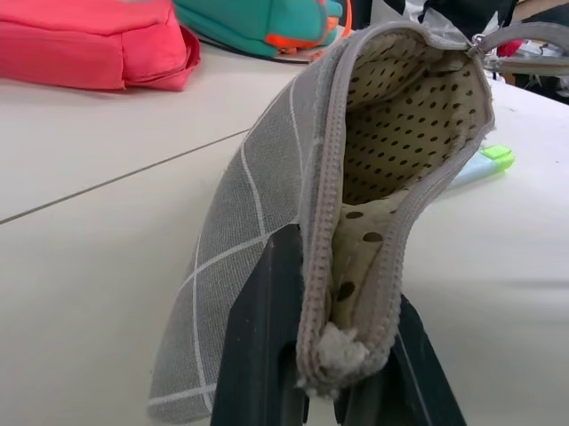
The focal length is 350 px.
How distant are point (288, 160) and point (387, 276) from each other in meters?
0.054

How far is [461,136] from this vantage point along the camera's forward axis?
0.149 metres

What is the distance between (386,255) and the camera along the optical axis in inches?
2.62

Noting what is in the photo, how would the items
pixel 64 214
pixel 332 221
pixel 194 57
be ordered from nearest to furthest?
pixel 332 221, pixel 64 214, pixel 194 57

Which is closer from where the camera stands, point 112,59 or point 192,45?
point 112,59

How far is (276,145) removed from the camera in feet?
0.375

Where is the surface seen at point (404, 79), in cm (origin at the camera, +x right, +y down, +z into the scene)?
(5.7, -6.3, 16.1)

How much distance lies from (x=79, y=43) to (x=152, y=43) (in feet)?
0.206

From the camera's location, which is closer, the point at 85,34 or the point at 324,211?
the point at 324,211

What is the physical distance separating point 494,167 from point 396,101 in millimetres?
233

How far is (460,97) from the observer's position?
0.153 m

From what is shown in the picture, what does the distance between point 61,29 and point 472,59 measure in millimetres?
339

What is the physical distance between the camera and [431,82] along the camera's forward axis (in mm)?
159

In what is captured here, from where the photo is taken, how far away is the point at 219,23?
1.668 ft

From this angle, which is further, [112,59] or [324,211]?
[112,59]

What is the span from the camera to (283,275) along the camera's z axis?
2.60 inches

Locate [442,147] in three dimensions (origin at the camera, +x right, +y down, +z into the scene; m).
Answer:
(0.073, -0.031, 0.157)

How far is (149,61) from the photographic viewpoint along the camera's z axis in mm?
341

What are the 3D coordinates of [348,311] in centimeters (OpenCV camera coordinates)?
(1.2, 1.7, 6.2)

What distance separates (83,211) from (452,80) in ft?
0.704

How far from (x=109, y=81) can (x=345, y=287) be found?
1.146ft

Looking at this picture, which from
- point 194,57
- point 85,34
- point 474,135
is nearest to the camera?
point 474,135

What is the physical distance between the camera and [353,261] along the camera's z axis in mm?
67
